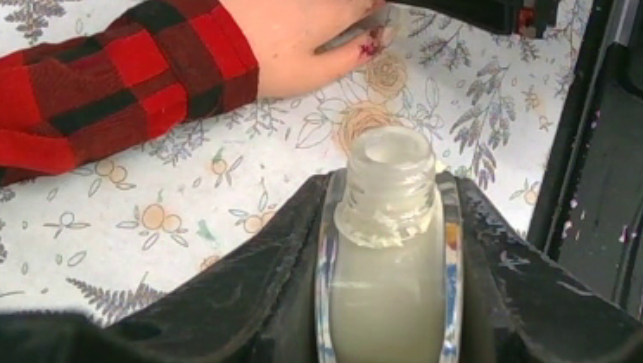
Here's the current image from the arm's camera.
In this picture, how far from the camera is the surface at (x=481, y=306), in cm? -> 9.0 cm
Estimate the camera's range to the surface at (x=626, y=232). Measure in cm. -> 44.6 cm
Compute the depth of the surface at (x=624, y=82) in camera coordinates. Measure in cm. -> 47.0 cm
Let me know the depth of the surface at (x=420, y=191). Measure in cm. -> 10.7 cm
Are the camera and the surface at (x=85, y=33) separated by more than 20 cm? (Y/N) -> Y
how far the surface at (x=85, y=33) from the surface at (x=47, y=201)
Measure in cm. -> 9.6 cm
